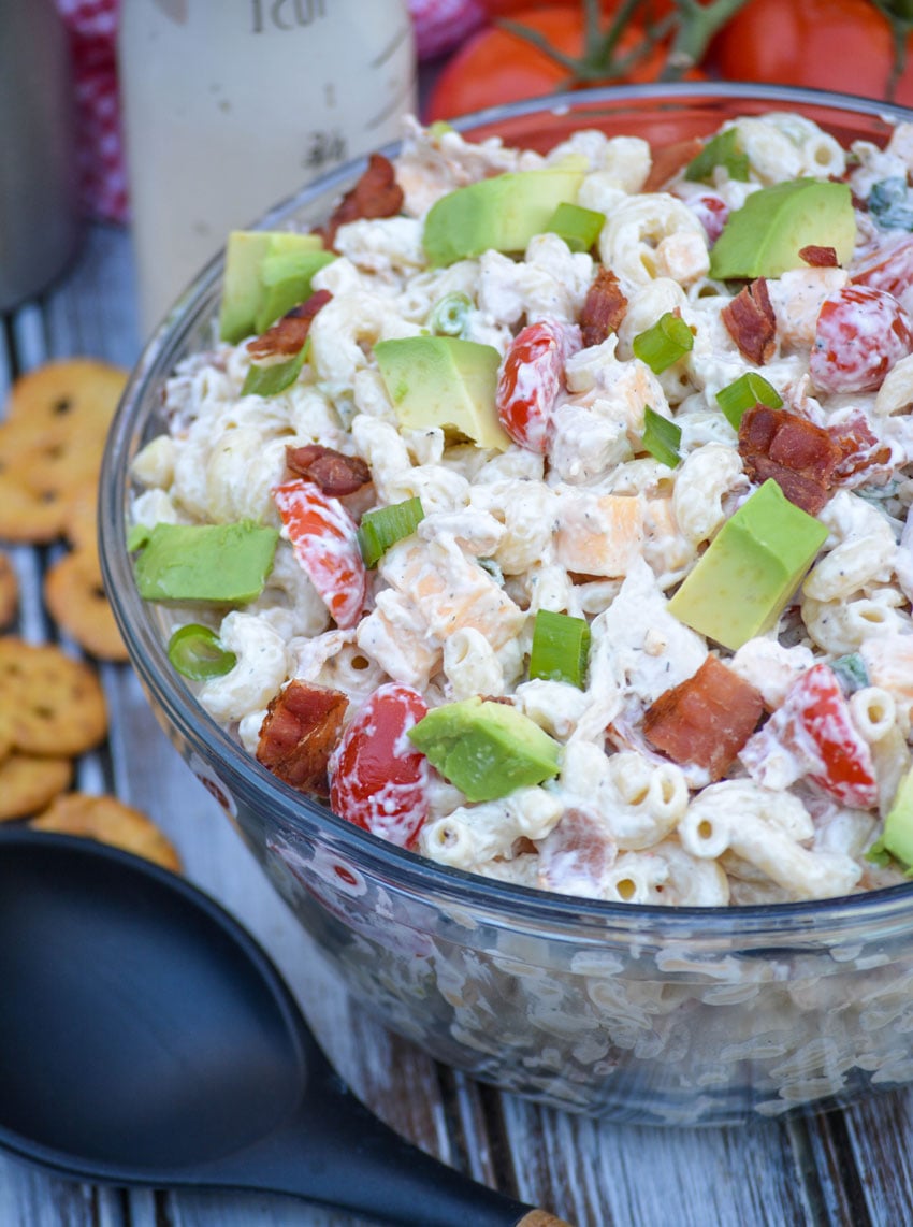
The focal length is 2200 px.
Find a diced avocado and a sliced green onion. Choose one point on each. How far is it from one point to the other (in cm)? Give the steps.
Diced avocado: at (750, 568), depth ≈ 32.0 cm
Sliced green onion: at (560, 648), depth ≈ 32.3 cm
Gap in the image plane ≈ 3.0 cm
Depth gap = 32.3 − 32.0 = 0.3 cm
Distance = √(gap in the image plane² + depth gap²) = √(3.0² + 0.3²) = 3.0 cm
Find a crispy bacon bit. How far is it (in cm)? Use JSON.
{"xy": [705, 718], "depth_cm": 31.4}
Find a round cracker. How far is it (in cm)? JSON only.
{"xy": [109, 826], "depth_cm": 42.0}
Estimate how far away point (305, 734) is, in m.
0.32
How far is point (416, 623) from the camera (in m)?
0.33
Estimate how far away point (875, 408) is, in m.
0.34
